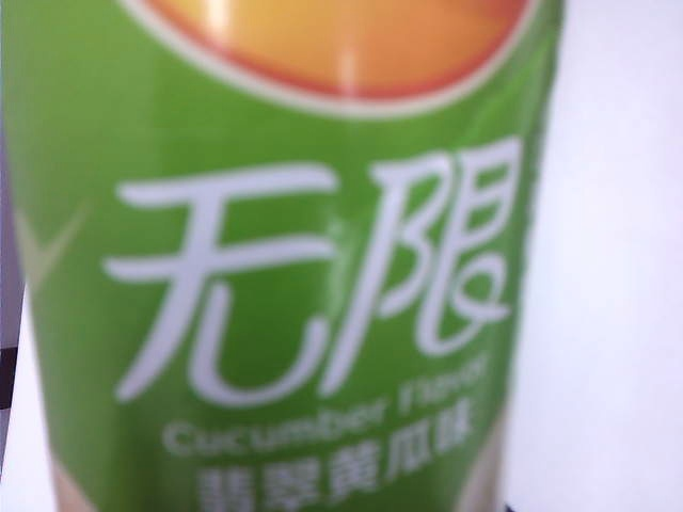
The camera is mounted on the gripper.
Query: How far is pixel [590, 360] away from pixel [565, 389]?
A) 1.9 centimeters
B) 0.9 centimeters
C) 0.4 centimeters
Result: A)
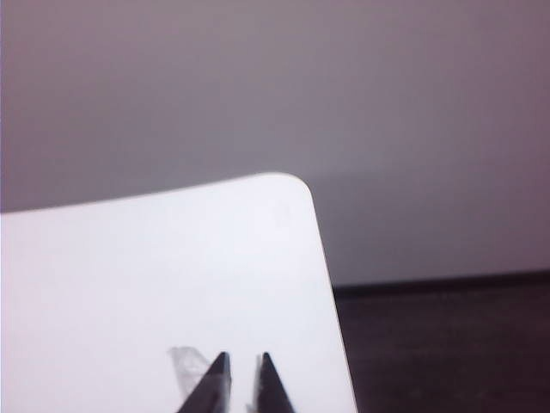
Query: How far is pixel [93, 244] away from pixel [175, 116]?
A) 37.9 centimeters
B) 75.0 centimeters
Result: A)
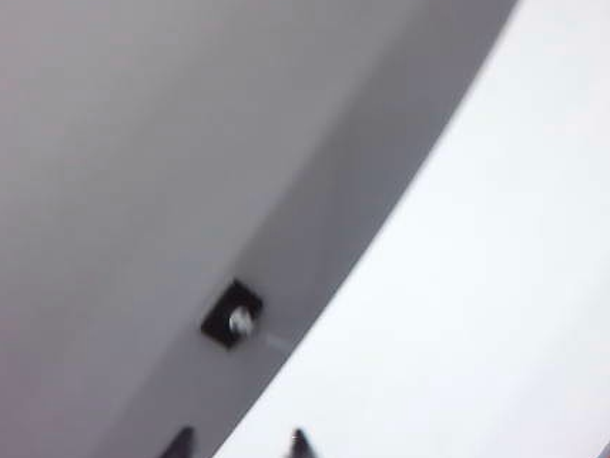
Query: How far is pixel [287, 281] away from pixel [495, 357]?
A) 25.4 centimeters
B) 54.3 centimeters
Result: B)
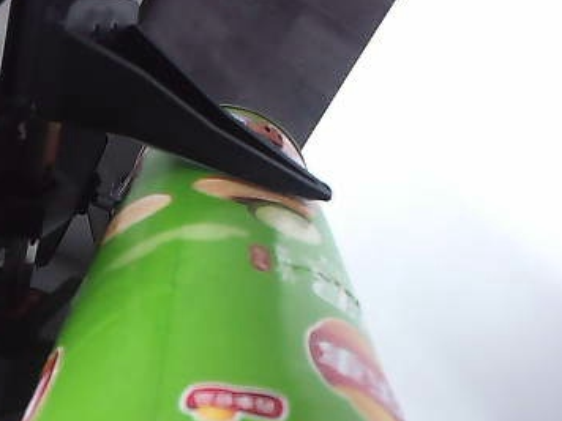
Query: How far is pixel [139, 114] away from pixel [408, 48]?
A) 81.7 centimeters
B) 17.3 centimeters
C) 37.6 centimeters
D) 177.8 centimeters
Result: C)
